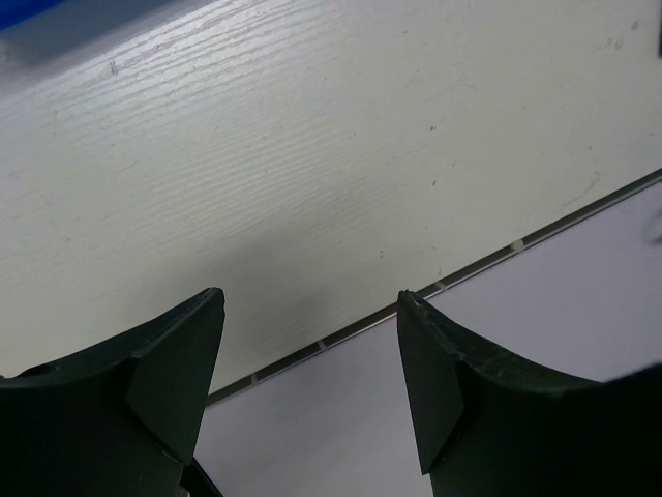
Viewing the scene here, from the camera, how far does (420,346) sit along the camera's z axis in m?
0.112

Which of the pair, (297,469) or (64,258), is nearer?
(64,258)

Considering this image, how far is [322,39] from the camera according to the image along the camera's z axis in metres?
0.231

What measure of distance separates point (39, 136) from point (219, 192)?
0.320 ft

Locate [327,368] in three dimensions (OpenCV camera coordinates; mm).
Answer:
(3, 82, 288)

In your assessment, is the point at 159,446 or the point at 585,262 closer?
the point at 159,446

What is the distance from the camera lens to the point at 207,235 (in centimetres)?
24.8

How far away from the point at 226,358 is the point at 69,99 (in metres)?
0.178

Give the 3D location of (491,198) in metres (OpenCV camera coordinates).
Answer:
(0.118, -0.038, 0.282)

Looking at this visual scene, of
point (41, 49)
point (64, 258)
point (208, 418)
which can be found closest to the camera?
point (41, 49)

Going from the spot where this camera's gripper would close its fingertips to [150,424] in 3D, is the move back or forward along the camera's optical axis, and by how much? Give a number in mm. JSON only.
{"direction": "back", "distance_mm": 60}

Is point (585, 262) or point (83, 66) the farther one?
point (585, 262)

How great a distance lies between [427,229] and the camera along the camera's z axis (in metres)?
0.279

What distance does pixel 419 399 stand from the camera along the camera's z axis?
4.49 inches

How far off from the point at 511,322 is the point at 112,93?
309mm

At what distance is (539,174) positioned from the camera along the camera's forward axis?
285 millimetres

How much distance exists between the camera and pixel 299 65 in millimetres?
232

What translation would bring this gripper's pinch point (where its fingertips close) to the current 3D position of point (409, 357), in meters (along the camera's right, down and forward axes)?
(0.032, 0.016, -0.022)

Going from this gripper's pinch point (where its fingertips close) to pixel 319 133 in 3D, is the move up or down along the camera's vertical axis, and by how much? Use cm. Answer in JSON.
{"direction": "up", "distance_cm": 8.9}

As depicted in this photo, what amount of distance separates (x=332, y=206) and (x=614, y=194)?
220 millimetres

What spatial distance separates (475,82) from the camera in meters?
0.257

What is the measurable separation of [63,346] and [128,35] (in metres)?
0.185

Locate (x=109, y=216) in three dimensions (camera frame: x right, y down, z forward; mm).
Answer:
(-124, -21, 233)

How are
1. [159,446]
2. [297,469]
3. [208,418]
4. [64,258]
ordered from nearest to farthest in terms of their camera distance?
[159,446], [64,258], [208,418], [297,469]

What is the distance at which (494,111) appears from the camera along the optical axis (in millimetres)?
265

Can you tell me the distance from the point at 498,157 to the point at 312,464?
0.856 ft

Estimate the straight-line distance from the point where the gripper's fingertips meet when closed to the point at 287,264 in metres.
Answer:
0.116
